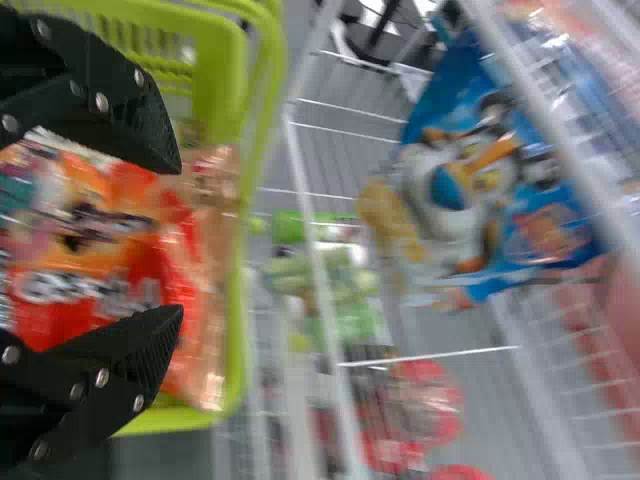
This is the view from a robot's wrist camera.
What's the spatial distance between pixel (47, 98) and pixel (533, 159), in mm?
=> 356 millimetres
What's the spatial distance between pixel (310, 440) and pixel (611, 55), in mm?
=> 594 millimetres
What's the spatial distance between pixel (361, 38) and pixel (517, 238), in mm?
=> 2098 millimetres
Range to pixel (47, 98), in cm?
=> 9.4 centimetres
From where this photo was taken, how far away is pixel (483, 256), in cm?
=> 37.1 centimetres
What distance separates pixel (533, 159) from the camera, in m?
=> 0.345 metres
